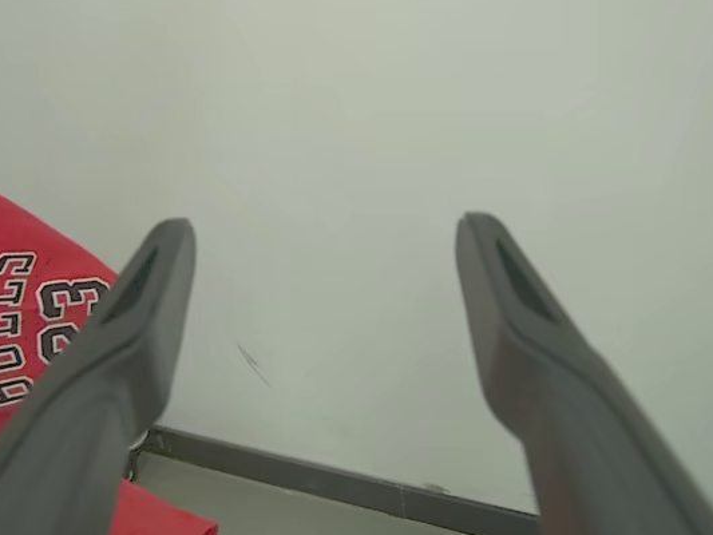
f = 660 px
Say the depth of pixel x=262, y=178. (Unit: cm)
59.0 centimetres

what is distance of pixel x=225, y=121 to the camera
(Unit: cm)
57.2 centimetres

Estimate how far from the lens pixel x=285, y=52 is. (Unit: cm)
52.1 centimetres

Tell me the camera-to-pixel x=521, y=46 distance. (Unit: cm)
46.1 centimetres

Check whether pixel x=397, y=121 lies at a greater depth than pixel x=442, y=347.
no

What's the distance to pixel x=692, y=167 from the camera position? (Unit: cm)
46.5 centimetres

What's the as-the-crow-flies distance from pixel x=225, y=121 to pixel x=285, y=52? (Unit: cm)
8.9 centimetres

